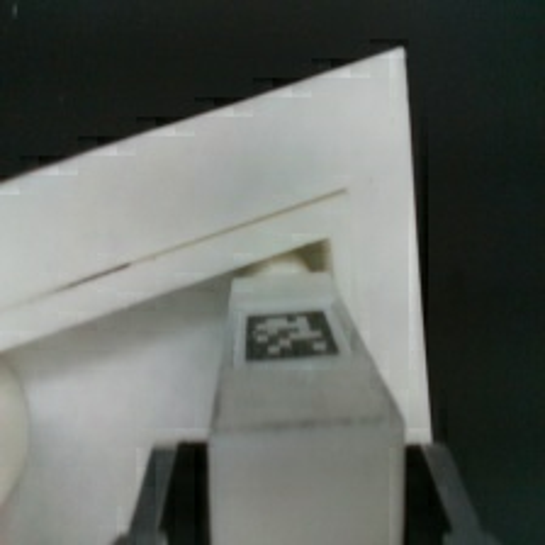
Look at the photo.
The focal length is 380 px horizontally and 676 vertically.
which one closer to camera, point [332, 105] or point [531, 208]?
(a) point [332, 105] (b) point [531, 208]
(a) point [332, 105]
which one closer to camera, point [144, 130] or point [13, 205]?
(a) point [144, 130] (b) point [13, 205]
(b) point [13, 205]
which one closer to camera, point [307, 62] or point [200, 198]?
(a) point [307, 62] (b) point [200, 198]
(b) point [200, 198]
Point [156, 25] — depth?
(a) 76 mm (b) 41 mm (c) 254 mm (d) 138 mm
(d) 138 mm
